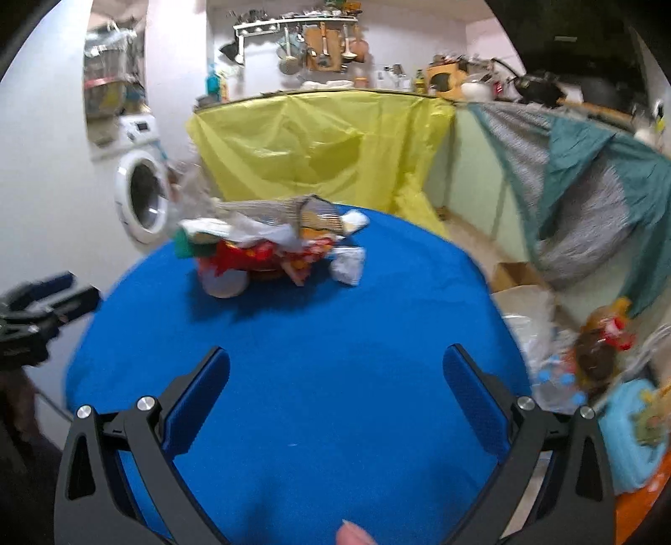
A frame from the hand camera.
Q: The surface at (273, 155) from the surface at (223, 367), distance?
A: About 117.3 centimetres.
Q: Judging by depth only, is the surface at (300, 252) nearer to the viewer than the surface at (150, 157)?
A: Yes.
Q: The surface at (240, 97) and the surface at (304, 325): which of them is farther from the lens?
A: The surface at (240, 97).
Q: Let me know the depth of the surface at (528, 266).
A: About 80.4 centimetres.
